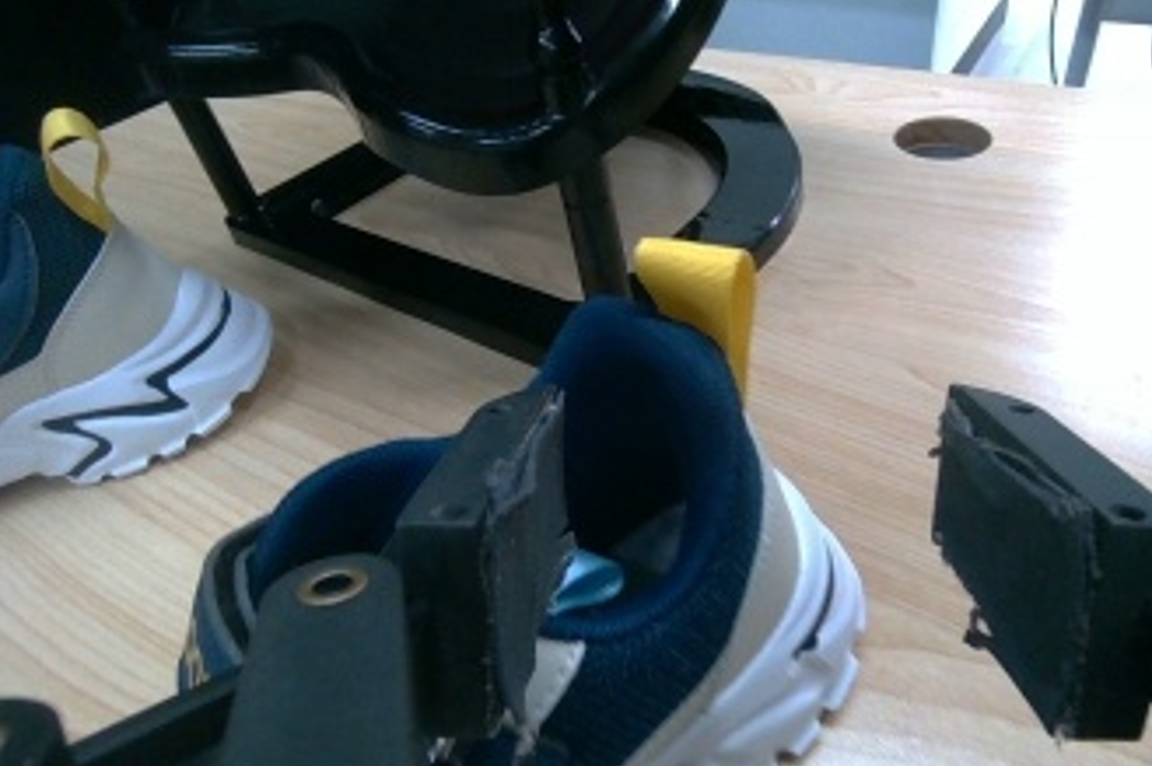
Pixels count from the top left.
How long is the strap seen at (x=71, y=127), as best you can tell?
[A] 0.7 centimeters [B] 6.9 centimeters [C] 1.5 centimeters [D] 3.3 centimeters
D
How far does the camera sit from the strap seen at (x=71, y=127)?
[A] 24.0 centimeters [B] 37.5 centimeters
A
